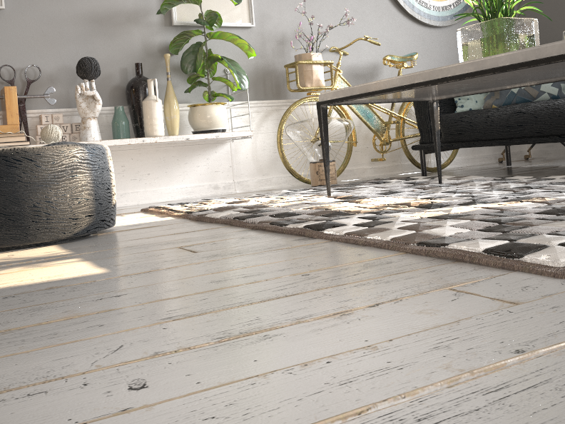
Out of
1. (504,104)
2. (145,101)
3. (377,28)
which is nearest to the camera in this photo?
(145,101)

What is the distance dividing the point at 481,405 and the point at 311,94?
3.62 meters

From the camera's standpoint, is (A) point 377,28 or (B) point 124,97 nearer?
(B) point 124,97

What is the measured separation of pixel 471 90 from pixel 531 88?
1095 millimetres

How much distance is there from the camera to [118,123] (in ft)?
11.6

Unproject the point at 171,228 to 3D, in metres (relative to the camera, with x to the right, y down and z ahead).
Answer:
(-0.41, 0.06, 2.36)

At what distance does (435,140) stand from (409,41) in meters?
1.82

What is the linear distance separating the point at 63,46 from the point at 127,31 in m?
0.40

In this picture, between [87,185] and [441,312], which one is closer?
[441,312]

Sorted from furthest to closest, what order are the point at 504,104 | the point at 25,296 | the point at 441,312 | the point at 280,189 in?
the point at 280,189 > the point at 504,104 > the point at 25,296 > the point at 441,312

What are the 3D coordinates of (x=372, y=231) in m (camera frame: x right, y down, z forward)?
(0.24, 0.05, 1.71)

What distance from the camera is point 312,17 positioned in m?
4.17

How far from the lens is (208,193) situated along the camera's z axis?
403 centimetres

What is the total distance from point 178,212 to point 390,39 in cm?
261

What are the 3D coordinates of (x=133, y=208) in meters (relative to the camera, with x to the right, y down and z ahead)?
(-0.84, -0.02, 3.56)

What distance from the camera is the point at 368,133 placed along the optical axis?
4.65 metres

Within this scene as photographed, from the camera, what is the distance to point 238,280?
1.32 m

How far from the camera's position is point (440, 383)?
0.69 metres

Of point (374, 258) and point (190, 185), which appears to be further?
point (190, 185)

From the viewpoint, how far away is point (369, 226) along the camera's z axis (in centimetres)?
183

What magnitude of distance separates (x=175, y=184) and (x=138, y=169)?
26 cm

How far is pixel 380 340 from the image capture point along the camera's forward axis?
861mm

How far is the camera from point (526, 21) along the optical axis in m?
2.37
